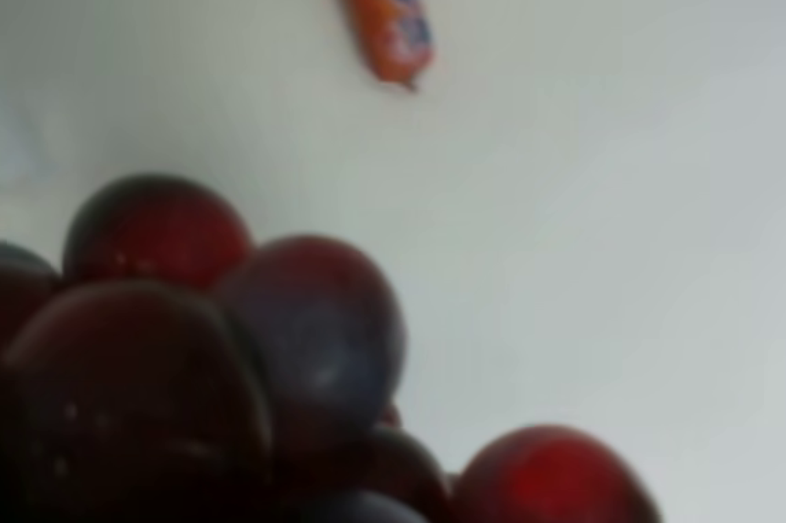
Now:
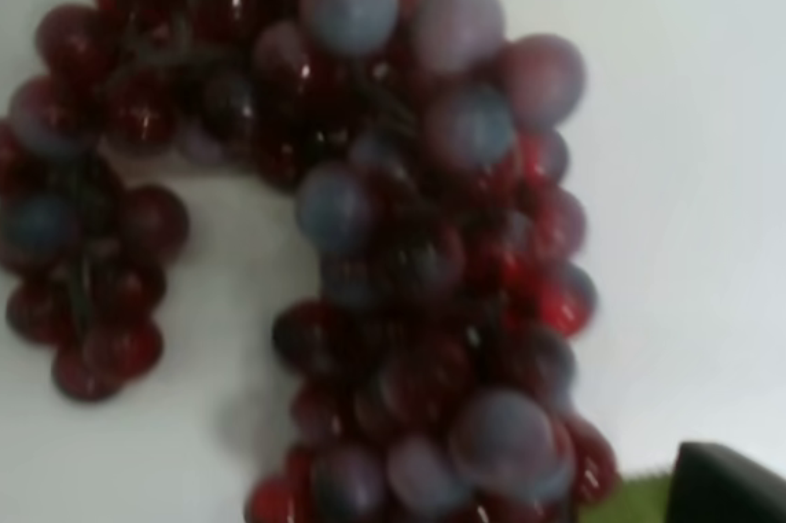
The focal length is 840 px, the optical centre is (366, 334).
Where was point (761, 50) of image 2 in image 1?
[643, 289]
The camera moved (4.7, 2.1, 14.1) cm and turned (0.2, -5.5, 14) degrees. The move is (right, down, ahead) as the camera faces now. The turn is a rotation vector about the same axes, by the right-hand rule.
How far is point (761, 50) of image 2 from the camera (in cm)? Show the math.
In image 1: (643, 289)
Lens distortion: small
With the camera's turn undone = (643, 289) rotated by (-0.2, 5.5, -14) degrees = (715, 212)
Disparity in y = 212 - 50 = 162 px
Pixels from centre = 212 - 334 = -122 px
Depth = (focal length * move down - pixels from centre * move ahead) / disparity = (840 * 2.1 - (-122) * 14.1) / 162 = (1764 - (-1720.2)) / 162 = 3484.2 / 162 = 21.5 cm
